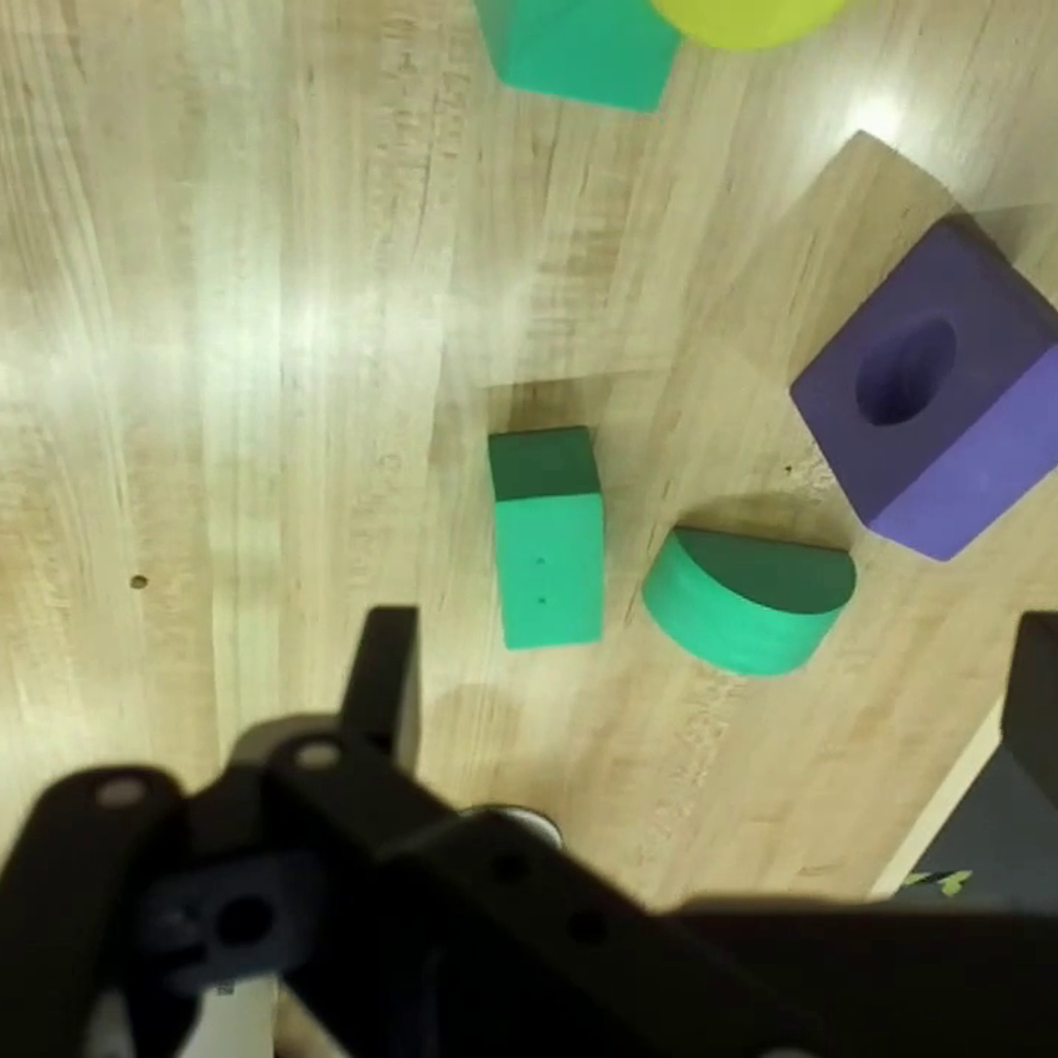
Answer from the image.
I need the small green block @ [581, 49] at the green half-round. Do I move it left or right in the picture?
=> right
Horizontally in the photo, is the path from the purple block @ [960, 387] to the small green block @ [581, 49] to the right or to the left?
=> left
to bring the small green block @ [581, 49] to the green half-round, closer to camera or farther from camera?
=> farther
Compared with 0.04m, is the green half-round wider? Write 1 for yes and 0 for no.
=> 1
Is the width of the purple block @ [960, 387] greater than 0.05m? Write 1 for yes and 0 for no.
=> 1
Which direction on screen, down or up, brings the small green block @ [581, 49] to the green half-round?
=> down
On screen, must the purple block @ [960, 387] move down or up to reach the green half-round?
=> down
